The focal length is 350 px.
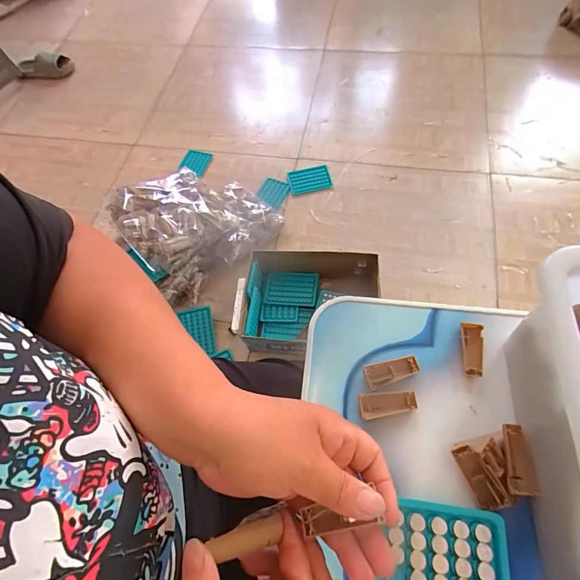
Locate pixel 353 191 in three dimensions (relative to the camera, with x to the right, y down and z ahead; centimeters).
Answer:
(20.4, -31.4, 111.0)

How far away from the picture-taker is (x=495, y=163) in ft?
3.826

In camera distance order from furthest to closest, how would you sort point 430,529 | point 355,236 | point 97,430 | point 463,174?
1. point 463,174
2. point 355,236
3. point 430,529
4. point 97,430

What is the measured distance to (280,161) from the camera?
121.6cm

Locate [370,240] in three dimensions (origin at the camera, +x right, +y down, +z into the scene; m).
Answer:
(0.236, -0.145, 1.018)

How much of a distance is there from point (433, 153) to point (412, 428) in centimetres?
114.3

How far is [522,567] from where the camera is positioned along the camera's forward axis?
0.858 feet

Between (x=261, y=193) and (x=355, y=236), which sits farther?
(x=261, y=193)

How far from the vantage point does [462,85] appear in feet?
4.617

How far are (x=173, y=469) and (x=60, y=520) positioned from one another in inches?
5.26

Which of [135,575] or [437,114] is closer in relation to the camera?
[135,575]

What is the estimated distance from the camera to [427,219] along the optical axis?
1.045 meters

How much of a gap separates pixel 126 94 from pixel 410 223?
1308 mm

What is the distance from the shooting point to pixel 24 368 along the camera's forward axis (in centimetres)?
16.4

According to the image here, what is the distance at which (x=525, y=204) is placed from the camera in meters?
1.048

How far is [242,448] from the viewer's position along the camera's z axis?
0.190 m

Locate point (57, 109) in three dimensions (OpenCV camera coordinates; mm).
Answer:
(-903, -700, 1350)

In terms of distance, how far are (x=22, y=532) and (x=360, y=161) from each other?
1.216 meters

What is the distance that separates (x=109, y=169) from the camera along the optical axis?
1.241 m

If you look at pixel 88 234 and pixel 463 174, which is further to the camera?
pixel 463 174

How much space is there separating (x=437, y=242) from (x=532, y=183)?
0.398m

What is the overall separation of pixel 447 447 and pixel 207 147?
1261 mm

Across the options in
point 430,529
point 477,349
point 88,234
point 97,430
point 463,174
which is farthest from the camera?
point 463,174
